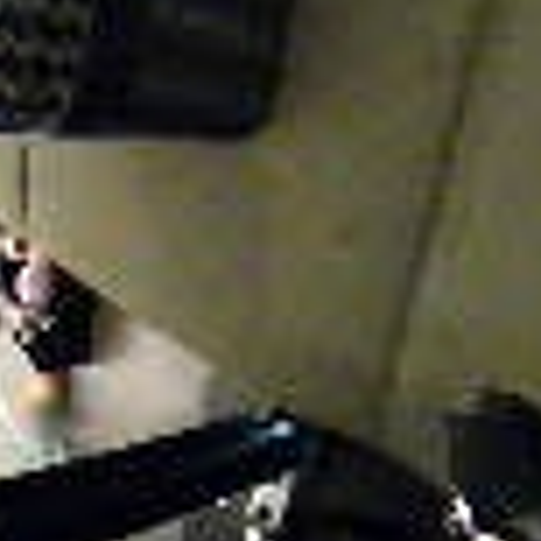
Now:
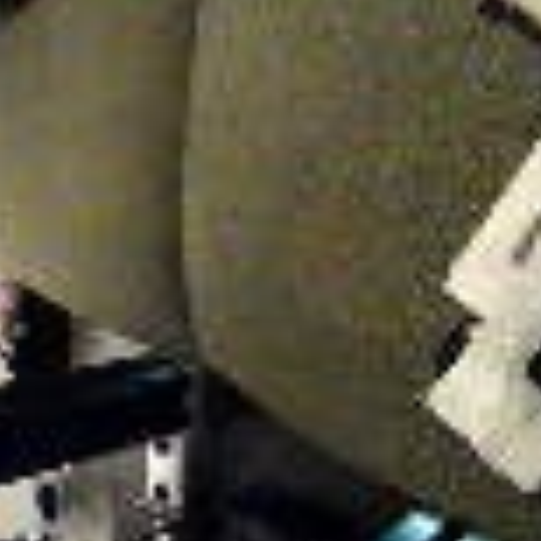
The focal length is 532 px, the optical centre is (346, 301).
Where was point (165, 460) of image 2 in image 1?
[272, 489]
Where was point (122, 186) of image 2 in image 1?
[345, 323]
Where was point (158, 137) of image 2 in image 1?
[385, 302]
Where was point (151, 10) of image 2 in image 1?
[390, 213]
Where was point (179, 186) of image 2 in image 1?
[398, 338]
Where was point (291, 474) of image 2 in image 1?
[388, 504]
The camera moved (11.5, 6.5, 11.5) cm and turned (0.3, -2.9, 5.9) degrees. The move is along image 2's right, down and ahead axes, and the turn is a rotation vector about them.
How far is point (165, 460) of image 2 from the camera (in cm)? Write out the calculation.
In image 1: (272, 489)
Lens distortion: too large to triangulate
Depth by eye ≈ 40.0 cm
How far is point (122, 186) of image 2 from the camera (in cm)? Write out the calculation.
In image 1: (345, 323)
Lens distortion: too large to triangulate
Depth by eye ≈ 22.0 cm
